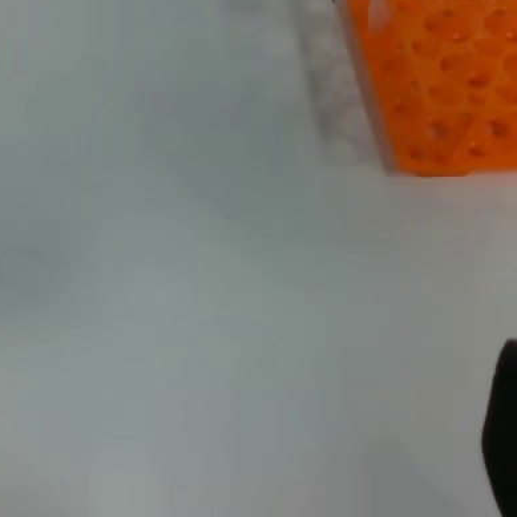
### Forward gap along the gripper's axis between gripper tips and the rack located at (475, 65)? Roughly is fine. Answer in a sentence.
Depth-wise, along the approach, the rack located at (475, 65) lies in front of the fingers by 19 cm.

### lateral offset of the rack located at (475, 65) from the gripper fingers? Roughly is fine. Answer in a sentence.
With respect to the gripper tips, the lateral displacement of the rack located at (475, 65) is 11 cm to the right.

